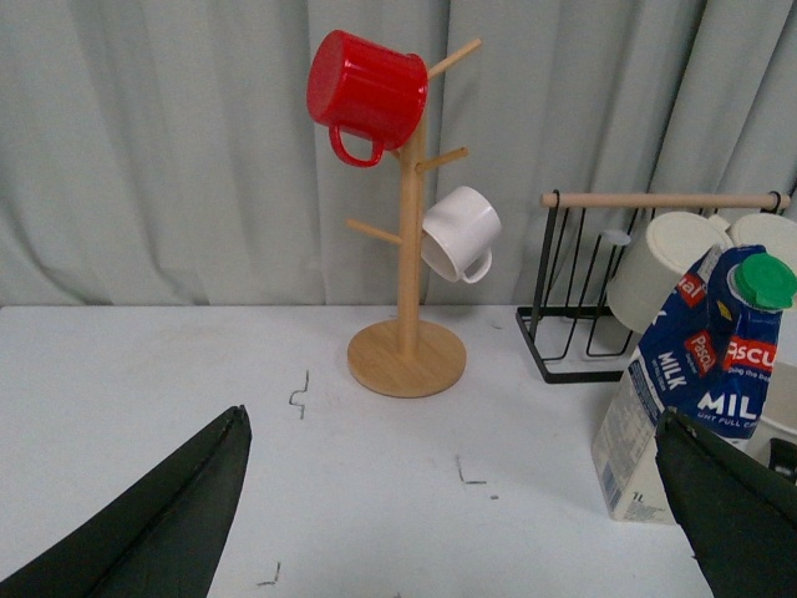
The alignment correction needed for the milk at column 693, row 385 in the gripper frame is 17.6 centimetres right and 12.8 centimetres down.
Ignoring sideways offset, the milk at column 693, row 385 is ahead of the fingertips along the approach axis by 16.5 centimetres.
